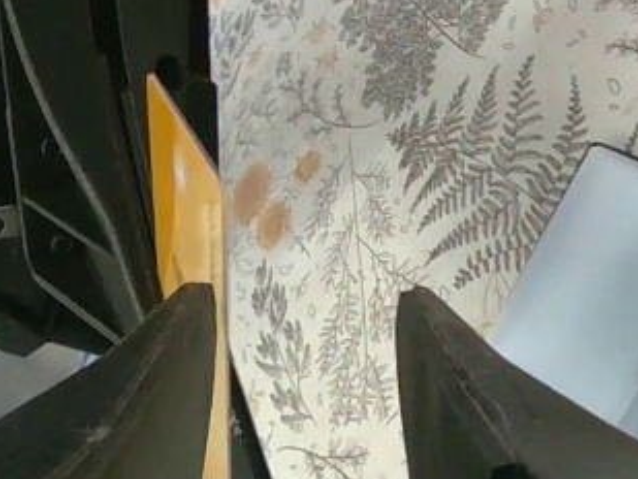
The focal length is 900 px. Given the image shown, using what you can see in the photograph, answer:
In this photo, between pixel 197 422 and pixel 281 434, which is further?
pixel 281 434

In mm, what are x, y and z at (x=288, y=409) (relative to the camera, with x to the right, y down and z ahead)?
(-15, 83, 442)

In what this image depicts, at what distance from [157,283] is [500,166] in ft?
0.69

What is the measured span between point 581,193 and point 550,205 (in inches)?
1.43

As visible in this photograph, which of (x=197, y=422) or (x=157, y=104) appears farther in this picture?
(x=157, y=104)

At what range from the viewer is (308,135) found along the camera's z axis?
0.51m

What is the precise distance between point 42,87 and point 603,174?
193 millimetres

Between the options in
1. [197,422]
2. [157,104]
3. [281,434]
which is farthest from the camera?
[281,434]

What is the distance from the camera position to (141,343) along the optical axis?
4.41 inches

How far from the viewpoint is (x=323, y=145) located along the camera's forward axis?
0.49m

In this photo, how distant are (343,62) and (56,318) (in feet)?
0.73

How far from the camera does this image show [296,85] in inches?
21.30

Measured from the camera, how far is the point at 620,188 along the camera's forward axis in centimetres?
30.6

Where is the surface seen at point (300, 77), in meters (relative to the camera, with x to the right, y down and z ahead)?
(-0.012, -0.099, 0.541)

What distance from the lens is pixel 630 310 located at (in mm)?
294

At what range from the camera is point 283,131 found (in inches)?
21.08

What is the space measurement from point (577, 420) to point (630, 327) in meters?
0.22

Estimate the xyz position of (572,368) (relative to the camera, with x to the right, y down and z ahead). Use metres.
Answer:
(0.086, 0.043, 0.304)

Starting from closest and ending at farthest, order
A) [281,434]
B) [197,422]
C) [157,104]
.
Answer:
1. [197,422]
2. [157,104]
3. [281,434]

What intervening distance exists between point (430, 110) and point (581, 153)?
100 mm

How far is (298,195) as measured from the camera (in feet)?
1.64

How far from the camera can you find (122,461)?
80 millimetres
